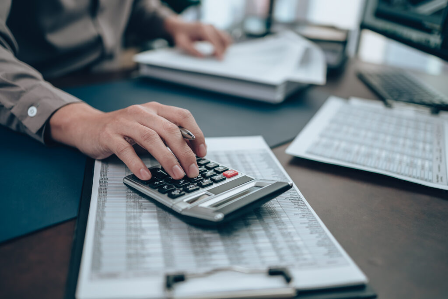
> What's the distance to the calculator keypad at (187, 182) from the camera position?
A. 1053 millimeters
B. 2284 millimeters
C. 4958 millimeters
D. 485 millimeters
D.
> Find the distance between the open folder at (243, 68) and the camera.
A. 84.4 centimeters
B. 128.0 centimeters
A.
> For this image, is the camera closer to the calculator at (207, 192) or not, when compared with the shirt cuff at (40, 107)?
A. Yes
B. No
A.
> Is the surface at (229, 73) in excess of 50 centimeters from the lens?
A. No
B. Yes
B.
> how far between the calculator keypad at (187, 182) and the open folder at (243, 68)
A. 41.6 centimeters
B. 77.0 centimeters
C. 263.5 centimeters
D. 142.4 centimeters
A.
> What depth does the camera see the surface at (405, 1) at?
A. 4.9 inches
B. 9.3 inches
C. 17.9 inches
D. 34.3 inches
D.
